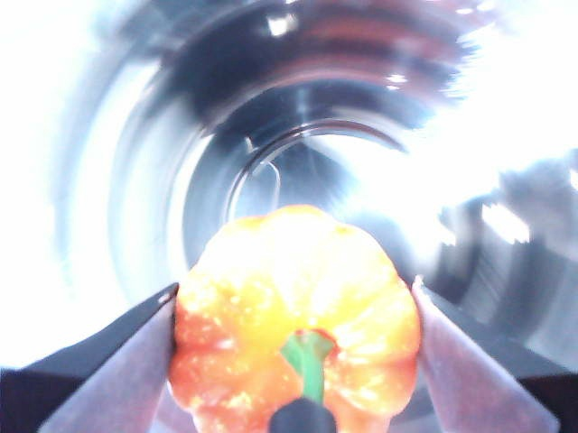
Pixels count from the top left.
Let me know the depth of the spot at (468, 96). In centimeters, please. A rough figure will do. 20
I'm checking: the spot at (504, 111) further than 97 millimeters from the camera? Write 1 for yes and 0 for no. 1
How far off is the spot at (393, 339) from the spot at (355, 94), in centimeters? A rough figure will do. 16
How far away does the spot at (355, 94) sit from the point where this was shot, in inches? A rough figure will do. 9
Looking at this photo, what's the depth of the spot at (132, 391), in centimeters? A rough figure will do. 10
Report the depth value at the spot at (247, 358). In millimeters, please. 111
